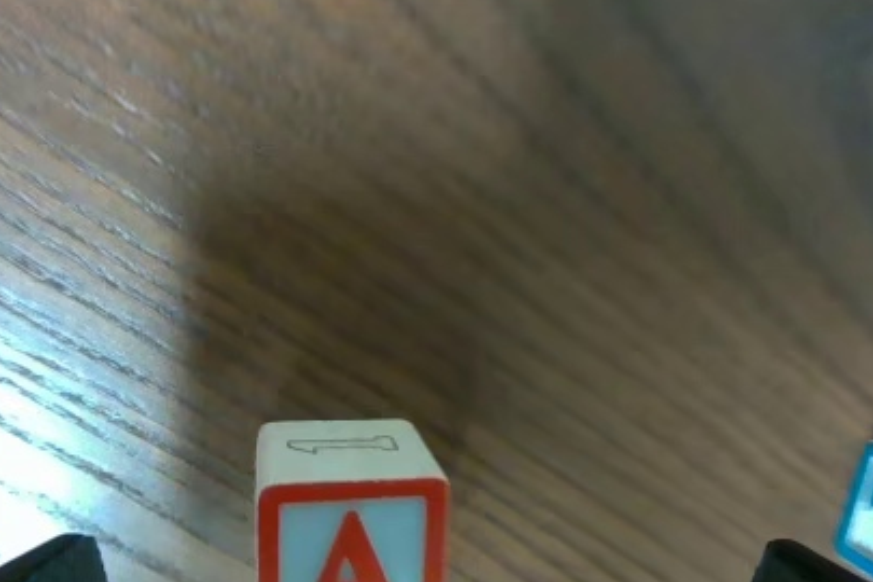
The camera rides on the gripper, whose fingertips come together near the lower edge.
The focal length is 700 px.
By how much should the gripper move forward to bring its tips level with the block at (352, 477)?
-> 0.015 m
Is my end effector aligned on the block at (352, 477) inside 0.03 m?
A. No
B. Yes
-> B
